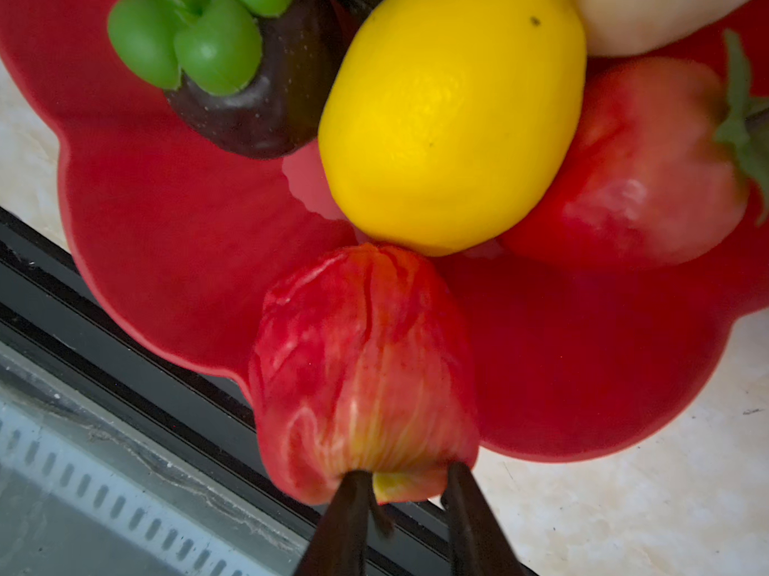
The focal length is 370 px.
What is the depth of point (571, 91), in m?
0.086
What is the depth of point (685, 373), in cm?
11.9
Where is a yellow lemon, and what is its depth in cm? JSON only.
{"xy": [452, 105], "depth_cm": 8.5}
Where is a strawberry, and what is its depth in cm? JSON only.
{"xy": [638, 168], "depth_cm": 9.5}
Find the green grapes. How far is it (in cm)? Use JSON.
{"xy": [233, 71], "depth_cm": 9.5}
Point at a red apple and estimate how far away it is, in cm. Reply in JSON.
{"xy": [361, 370], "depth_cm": 8.0}
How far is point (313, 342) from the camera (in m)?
0.083
